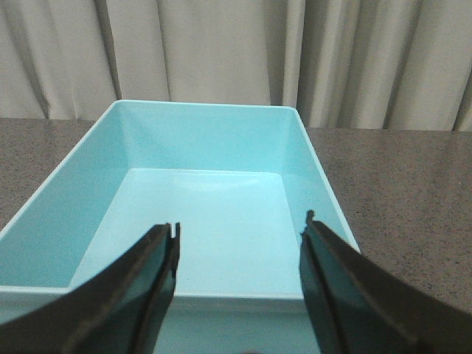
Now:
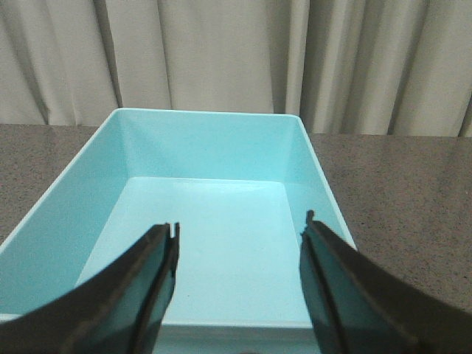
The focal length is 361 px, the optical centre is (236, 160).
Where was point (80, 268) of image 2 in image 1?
[81, 254]
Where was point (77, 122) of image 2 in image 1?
[76, 116]
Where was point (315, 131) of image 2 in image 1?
[312, 125]
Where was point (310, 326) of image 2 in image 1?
[304, 296]
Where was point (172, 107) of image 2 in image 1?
[170, 100]
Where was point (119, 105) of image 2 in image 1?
[119, 98]
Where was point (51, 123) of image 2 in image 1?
[51, 117]
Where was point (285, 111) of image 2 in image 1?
[282, 104]
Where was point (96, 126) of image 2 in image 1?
[96, 119]
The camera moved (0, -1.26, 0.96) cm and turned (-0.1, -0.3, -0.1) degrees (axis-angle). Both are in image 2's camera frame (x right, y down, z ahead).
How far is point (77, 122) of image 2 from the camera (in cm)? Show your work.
In image 1: (76, 116)
Lens distortion: small
With the camera's turn undone = (76, 116) rotated by (0.1, 0.3, 0.1) degrees = (78, 115)
Parallax in y = 115 - 122 = -7 px, too small to triangulate
Depth: about 65.8 cm
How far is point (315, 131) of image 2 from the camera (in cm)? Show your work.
In image 1: (312, 125)
Lens distortion: small
With the camera's turn undone = (312, 125) rotated by (0.1, 0.3, 0.1) degrees = (314, 124)
Parallax in y = 124 - 131 = -7 px, too small to triangulate
Depth: about 70.6 cm
